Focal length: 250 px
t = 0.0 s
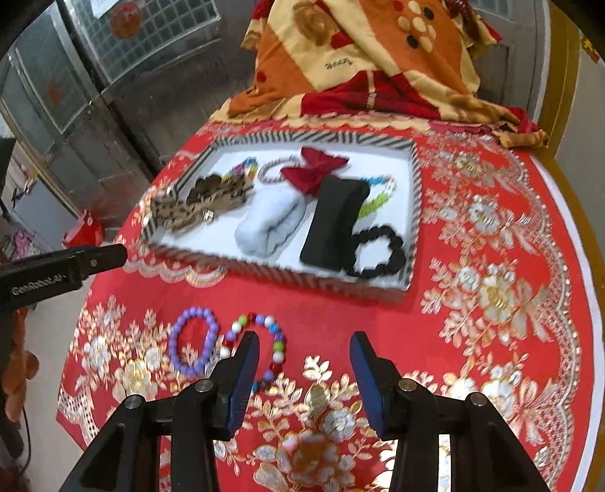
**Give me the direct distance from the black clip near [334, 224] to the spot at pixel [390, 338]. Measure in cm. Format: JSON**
{"estimate_cm": 11.5}

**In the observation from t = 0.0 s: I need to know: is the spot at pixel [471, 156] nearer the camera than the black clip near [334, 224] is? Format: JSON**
{"estimate": false}

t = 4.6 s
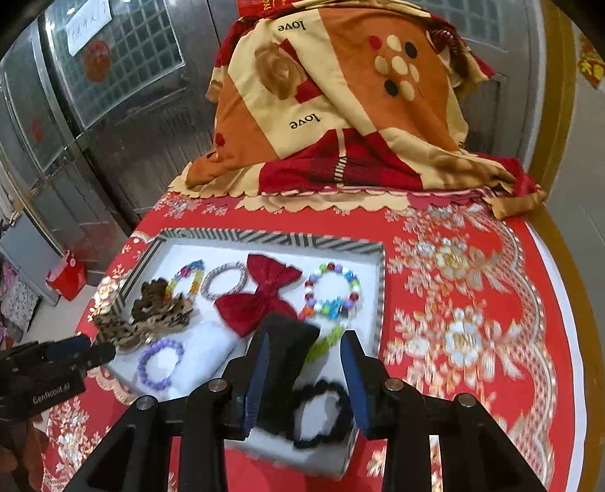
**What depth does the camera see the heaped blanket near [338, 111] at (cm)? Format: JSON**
{"estimate_cm": 41.6}

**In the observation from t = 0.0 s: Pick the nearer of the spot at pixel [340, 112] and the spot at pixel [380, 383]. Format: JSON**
{"estimate": "spot at pixel [380, 383]"}

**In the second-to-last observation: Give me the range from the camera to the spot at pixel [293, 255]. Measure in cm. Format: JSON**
{"estimate_cm": 25.8}

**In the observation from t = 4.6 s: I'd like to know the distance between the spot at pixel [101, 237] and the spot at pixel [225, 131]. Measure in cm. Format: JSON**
{"estimate_cm": 132.2}

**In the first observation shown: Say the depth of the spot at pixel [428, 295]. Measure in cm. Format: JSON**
{"estimate_cm": 20.7}

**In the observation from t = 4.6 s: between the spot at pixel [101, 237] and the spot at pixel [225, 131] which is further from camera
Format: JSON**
{"estimate": "spot at pixel [101, 237]"}

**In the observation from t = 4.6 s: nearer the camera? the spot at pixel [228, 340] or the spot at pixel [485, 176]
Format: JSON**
{"estimate": "spot at pixel [228, 340]"}

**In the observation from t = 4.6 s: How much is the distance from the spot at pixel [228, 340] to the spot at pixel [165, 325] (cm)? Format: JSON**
{"estimate_cm": 10.0}

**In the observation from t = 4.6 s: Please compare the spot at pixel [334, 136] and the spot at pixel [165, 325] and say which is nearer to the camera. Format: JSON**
{"estimate": "spot at pixel [165, 325]"}

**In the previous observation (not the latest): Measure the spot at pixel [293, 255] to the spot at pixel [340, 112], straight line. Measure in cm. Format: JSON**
{"estimate_cm": 33.5}

